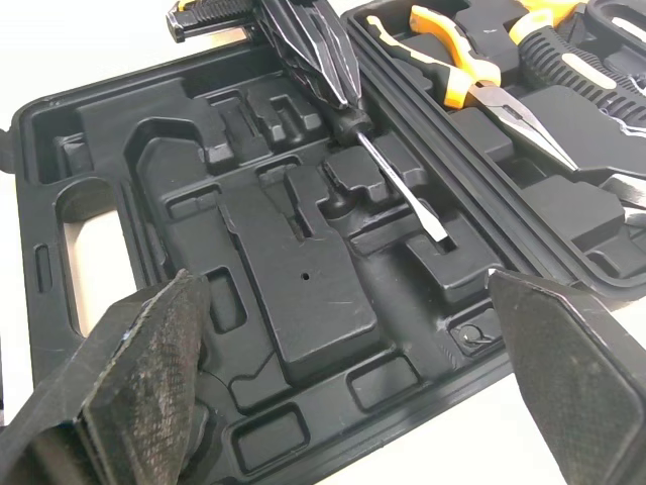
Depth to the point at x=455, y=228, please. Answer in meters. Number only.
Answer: 0.172
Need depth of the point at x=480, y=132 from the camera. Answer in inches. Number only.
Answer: 7.8
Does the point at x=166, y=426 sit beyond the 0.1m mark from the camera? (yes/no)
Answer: no
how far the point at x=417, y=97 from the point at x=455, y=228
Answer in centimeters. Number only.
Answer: 8.0
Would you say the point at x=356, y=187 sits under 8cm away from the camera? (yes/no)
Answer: no
